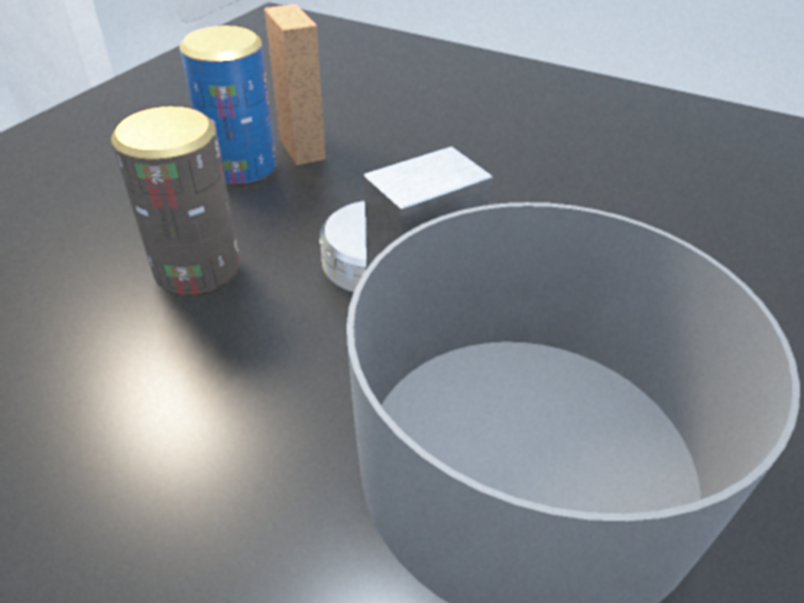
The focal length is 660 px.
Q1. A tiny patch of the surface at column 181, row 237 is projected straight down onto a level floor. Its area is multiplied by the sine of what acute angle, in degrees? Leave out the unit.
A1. 0

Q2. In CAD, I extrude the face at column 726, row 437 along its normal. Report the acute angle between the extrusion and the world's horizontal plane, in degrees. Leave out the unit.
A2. 2

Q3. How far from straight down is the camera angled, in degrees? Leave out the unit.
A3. 48

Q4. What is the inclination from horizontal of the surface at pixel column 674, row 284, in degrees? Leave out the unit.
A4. 89

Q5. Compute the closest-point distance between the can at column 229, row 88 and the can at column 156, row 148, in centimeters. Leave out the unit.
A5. 8.8

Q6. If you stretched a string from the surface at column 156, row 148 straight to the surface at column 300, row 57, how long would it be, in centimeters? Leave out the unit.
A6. 20.7

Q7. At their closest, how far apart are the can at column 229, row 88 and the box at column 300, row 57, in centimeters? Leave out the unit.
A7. 1.7

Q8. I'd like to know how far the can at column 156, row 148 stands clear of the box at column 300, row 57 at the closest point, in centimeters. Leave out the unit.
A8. 13.9

